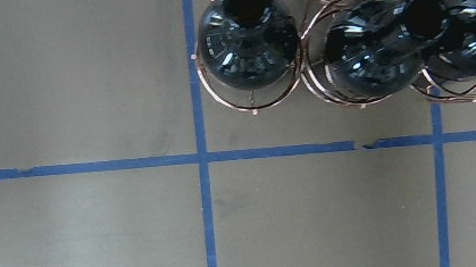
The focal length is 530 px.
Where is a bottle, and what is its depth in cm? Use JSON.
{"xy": [247, 33], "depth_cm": 27.7}
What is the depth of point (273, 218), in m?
0.536
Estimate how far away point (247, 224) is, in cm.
53.7
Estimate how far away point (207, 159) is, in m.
0.533
